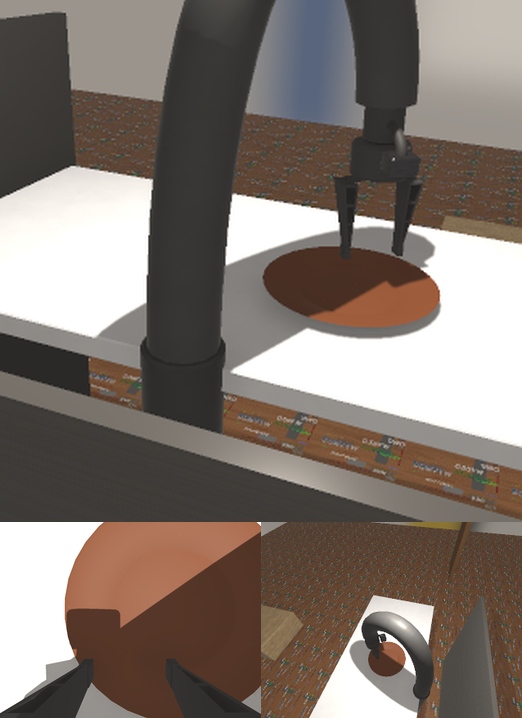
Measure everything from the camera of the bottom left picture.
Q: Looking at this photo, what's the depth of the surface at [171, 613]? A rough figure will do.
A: 15 centimeters
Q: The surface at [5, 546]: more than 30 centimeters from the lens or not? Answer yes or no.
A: no
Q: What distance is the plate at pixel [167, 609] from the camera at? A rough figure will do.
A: 15 centimeters
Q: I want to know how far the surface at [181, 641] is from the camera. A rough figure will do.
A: 16 centimeters
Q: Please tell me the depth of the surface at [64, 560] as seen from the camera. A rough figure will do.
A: 16 centimeters
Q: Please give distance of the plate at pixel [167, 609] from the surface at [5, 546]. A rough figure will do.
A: 19 centimeters
